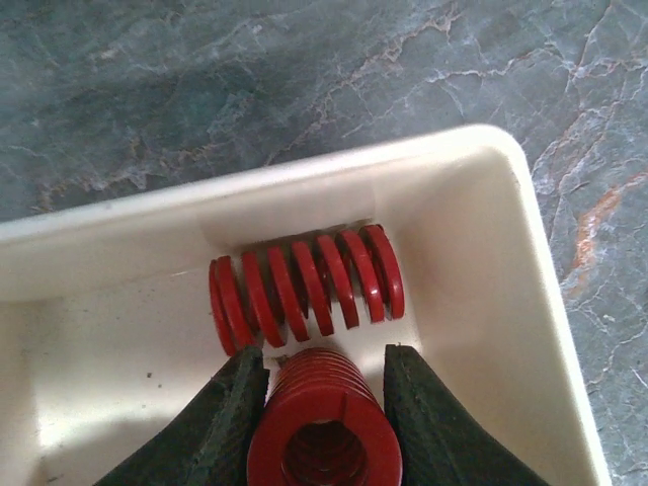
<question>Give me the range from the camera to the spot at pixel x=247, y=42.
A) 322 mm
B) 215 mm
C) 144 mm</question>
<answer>C</answer>
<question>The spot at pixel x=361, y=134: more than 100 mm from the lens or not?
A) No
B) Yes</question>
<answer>B</answer>
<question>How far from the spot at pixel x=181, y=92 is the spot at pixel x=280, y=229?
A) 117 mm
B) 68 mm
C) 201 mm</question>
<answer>B</answer>
